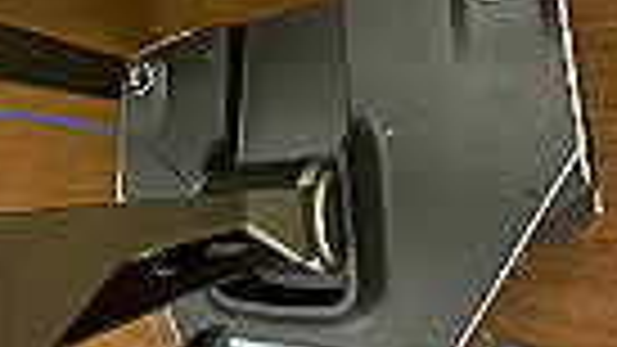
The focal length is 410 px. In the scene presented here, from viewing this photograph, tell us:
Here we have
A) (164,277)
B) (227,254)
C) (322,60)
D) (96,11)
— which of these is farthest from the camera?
(96,11)

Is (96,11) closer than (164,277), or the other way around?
(164,277)

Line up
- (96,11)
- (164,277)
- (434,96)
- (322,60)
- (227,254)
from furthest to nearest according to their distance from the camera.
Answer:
(96,11)
(322,60)
(434,96)
(227,254)
(164,277)

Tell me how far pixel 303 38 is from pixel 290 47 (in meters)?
0.024

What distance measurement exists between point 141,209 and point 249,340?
0.347 meters

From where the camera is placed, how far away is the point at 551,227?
1.383ft

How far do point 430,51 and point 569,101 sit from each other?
0.146 m

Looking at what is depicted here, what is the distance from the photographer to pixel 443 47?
1.474 ft

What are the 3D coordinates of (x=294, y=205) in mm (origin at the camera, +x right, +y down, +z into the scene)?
(-13, 30, 392)

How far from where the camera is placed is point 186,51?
25.13 inches

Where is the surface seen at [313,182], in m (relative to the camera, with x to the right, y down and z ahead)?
(0.004, 0.009, 0.410)

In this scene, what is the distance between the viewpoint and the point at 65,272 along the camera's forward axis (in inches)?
8.06

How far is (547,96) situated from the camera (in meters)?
0.401

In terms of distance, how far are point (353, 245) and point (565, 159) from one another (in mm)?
220

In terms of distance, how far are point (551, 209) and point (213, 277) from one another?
316mm

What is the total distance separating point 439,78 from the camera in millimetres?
448

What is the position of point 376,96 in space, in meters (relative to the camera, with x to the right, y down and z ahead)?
(0.079, -0.090, 0.476)

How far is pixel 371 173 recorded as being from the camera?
1.523 feet

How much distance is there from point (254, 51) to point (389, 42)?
0.777ft

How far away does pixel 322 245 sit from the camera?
411mm

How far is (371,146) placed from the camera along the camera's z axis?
0.470m

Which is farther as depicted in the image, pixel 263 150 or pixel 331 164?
pixel 263 150
